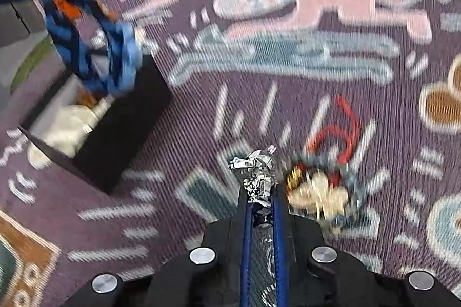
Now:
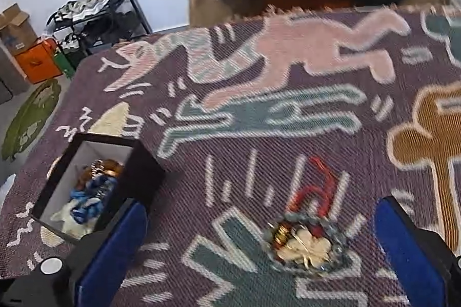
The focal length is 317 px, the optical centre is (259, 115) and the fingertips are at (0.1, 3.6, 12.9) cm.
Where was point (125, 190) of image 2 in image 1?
[124, 111]
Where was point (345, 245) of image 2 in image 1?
[364, 200]
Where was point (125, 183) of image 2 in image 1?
[126, 103]
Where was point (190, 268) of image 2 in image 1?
[183, 204]
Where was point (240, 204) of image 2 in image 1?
[251, 139]
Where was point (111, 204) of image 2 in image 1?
[106, 123]
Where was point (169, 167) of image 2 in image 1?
[179, 93]
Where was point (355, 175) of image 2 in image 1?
[382, 126]
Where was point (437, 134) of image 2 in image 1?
out of view
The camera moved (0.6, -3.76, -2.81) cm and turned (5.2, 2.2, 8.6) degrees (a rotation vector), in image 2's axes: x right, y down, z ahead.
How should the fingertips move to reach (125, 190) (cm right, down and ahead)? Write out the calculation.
Match in image 1: (124, 111)
Lens distortion: too large to triangulate
Depth by eye ≈ 26.8 cm
Right of the camera ≈ -12.3 cm
Down from the camera ≈ 7.0 cm
From the fingertips = (right, down, depth) - fingertips = (-12.3, 7.0, 26.8) - (0.1, 3.6, 12.9) = (-12.4, 3.4, 13.9) cm
Between the fingers? no
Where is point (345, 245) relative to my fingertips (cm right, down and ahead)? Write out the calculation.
Match in image 1: (364, 200)
Lens distortion: too large to triangulate
Depth by eye ≈ 23.3 cm
Right of the camera ≈ 7.0 cm
Down from the camera ≈ 10.5 cm
From the fingertips = (right, down, depth) - fingertips = (7.0, 10.5, 23.3) - (0.1, 3.6, 12.9) = (6.9, 6.9, 10.4) cm
Between the fingers? no
